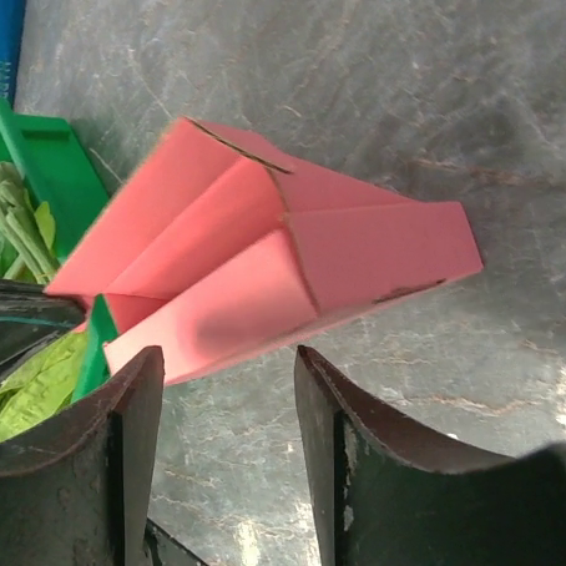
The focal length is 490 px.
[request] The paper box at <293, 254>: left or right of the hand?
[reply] right
